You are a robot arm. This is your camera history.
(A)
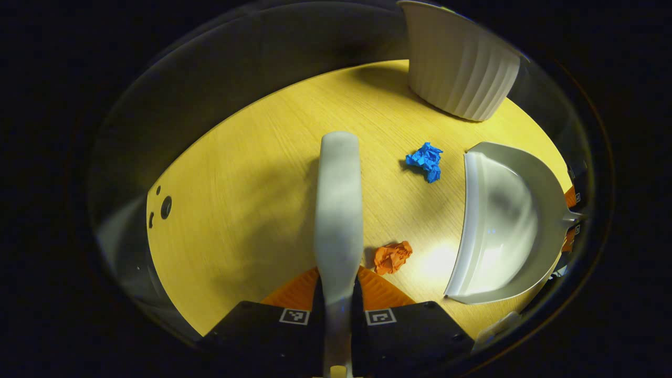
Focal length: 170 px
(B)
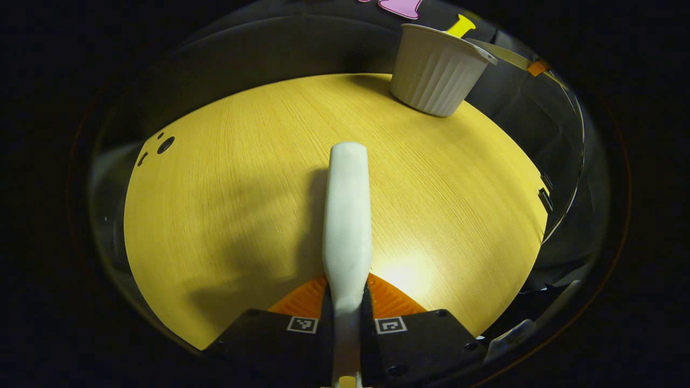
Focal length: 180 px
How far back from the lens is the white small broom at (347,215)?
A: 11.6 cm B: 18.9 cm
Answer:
A
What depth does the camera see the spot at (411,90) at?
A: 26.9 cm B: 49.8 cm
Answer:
A
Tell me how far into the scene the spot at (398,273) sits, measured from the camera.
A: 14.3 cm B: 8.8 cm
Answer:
A
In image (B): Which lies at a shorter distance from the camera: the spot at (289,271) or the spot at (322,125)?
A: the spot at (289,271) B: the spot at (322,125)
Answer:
A
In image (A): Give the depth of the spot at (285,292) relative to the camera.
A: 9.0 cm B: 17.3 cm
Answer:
A
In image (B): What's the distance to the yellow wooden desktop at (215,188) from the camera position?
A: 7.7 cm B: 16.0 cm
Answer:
B
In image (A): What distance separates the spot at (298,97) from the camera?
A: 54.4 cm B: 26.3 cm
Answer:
B
